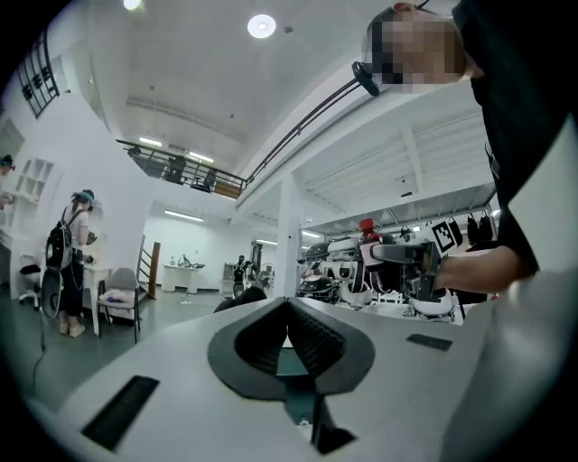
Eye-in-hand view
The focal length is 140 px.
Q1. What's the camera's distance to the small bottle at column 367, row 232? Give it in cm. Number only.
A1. 21.1

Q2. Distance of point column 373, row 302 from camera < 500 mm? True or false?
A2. false

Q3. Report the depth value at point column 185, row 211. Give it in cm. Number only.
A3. 380.1

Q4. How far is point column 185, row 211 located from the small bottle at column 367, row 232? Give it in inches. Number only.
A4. 196.6

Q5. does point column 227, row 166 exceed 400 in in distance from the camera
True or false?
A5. false

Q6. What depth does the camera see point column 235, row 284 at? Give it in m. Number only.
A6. 3.396

